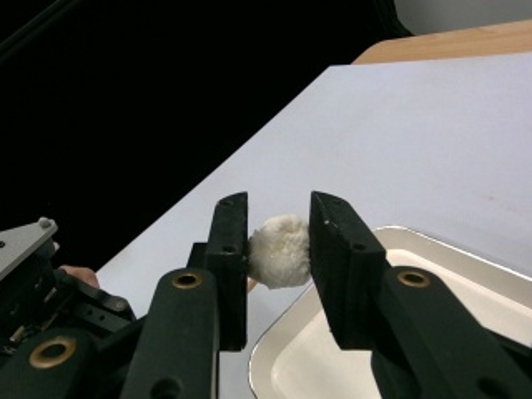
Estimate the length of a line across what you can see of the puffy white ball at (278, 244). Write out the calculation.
Physical size ≈ 1.8 cm
Edges: (277, 217), (280, 286)
Size in the image = √((280 - 277)² + (286 - 217)²) = 69 px
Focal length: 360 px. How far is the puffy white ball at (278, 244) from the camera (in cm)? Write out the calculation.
Distance = focal length × physical size / size in the image = 360 × 1.8 / 69 = 9.4 cm
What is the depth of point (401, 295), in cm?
6.4
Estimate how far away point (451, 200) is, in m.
0.267
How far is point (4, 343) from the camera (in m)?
0.201
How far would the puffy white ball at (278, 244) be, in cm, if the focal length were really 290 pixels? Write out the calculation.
Distance = focal length × physical size / size in the image = 290 × 1.8 / 69 = 7.6 cm
